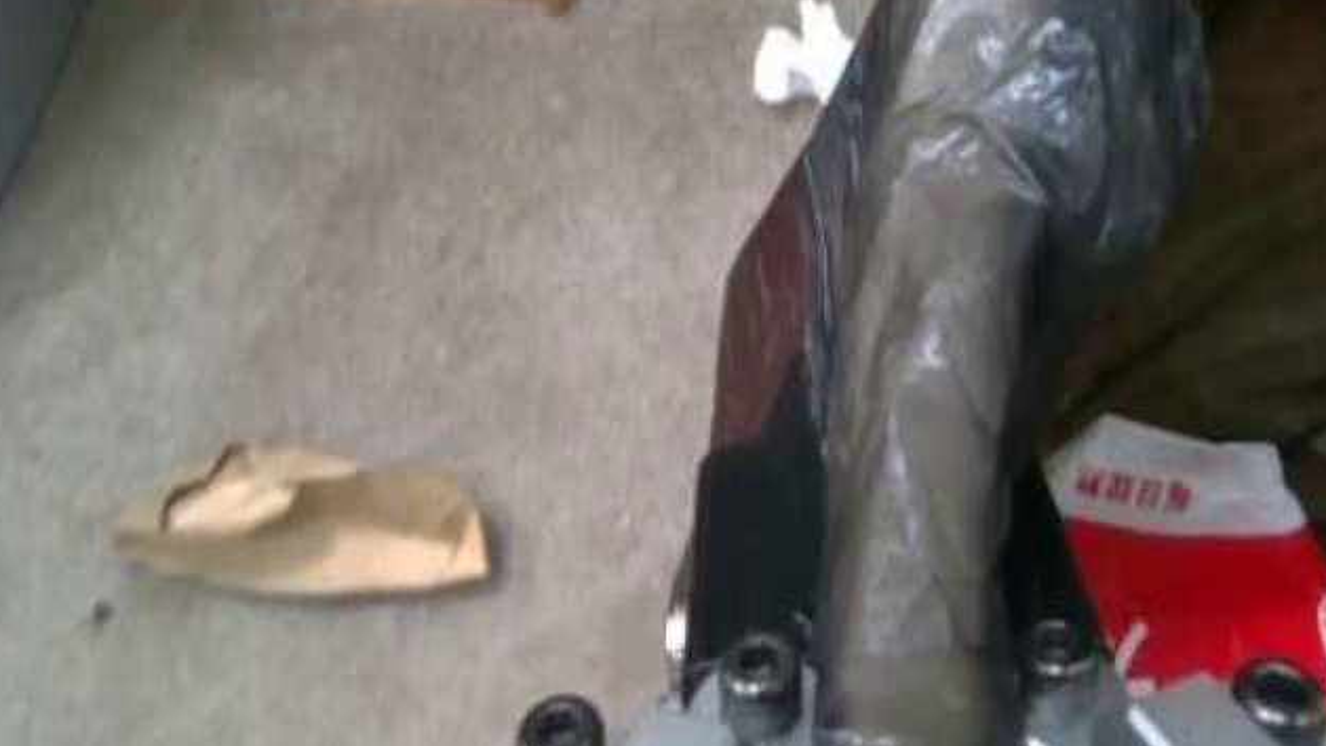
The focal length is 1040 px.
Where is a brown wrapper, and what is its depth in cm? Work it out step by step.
Position in the image: (304, 523)
Edges: (122, 511), (490, 535)
Span in pixels = sqrt((490 - 122)^2 + (535 - 511)^2) = 369 px
True span ≈ 22.2 cm
Depth = focal length * true span / span in pixels = 1040 * 22.2 / 369 = 62.6 cm
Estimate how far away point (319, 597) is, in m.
0.624
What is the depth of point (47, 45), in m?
0.843
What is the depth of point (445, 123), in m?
0.835
